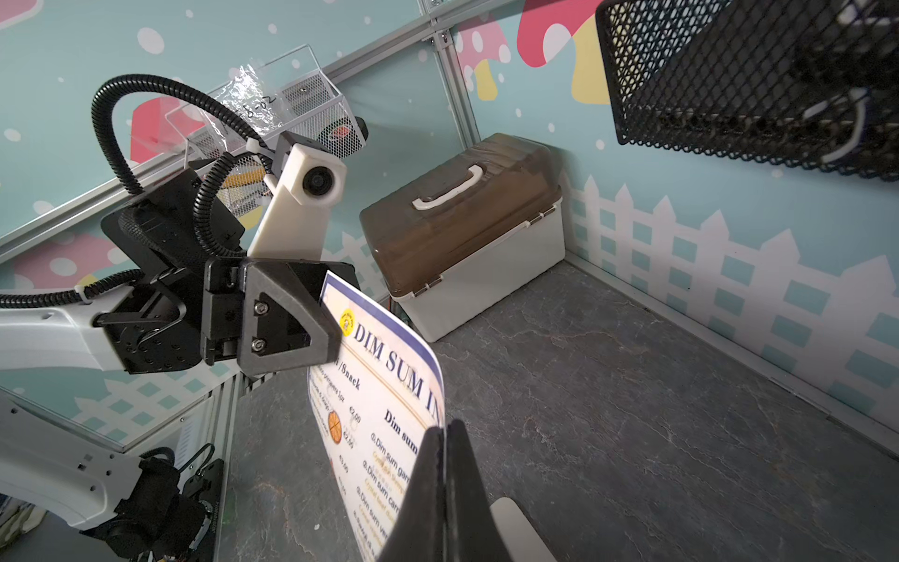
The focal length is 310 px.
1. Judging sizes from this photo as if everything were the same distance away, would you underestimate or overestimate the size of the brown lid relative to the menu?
Underestimate
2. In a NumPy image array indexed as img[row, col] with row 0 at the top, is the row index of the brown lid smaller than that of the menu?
Yes
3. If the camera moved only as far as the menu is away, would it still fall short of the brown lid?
Yes
